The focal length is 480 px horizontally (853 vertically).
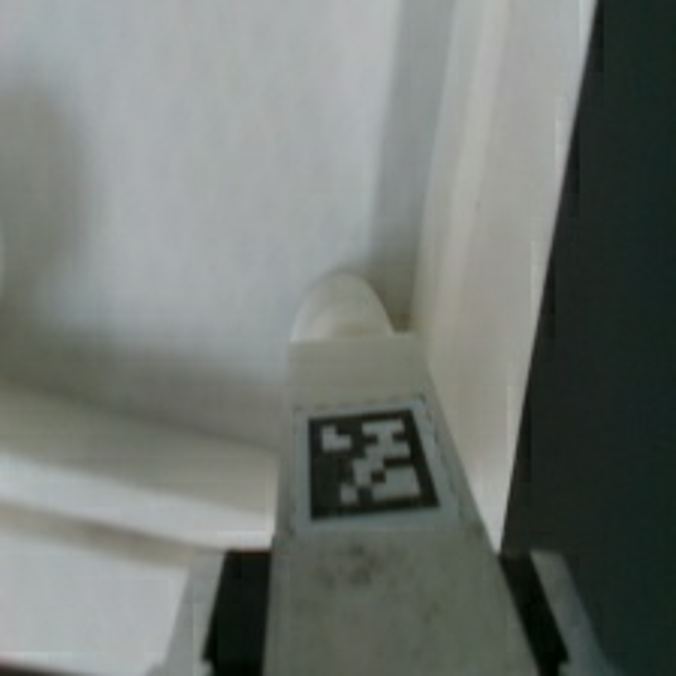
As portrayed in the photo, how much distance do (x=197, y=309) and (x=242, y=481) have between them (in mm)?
32

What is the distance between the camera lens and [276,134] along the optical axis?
137 millimetres

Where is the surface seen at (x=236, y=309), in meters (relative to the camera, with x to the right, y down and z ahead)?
(-0.032, -0.004, 0.142)

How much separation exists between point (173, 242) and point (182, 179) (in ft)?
0.035

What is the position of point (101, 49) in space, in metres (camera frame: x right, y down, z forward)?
(-0.066, -0.043, 0.130)

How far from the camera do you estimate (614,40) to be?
0.143 m

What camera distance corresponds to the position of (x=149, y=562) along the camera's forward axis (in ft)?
0.407

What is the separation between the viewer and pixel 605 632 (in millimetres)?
171

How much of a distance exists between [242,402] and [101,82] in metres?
0.064

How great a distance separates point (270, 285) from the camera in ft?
0.467

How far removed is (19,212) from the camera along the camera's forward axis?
0.438ft

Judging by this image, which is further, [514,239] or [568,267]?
[568,267]

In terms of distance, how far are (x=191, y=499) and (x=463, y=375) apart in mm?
72

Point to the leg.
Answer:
[369,454]

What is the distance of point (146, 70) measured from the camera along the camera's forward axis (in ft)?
0.431

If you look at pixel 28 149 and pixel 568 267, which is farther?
pixel 568 267

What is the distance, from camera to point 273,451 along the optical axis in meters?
0.148

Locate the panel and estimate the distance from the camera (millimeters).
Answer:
[152,363], 142 millimeters
